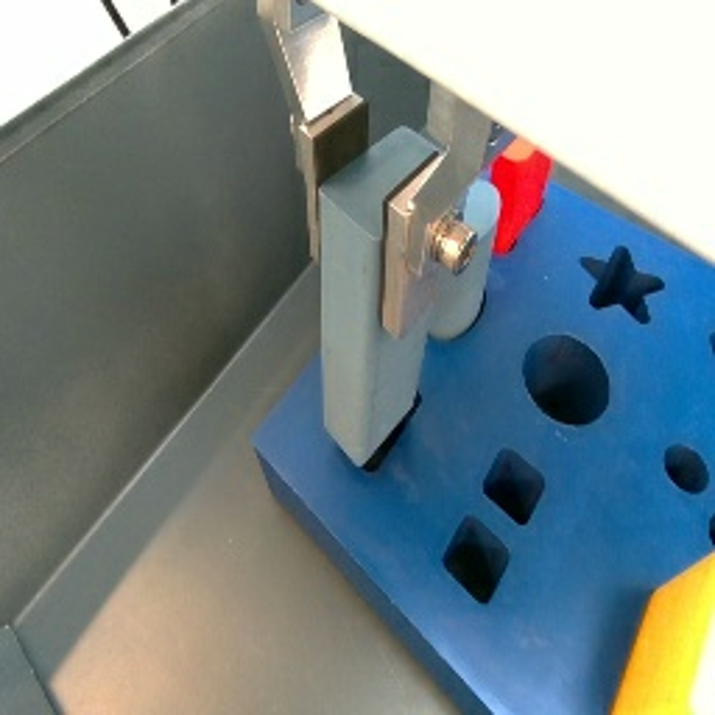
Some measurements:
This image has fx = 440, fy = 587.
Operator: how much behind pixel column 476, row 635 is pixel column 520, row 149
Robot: 5.5 centimetres farther.
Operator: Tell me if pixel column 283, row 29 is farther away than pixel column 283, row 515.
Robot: no
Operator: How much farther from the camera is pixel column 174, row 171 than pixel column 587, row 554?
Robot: Roughly 6.4 centimetres farther from the camera.
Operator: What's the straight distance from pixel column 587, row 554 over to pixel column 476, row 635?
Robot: Close to 5.6 centimetres.
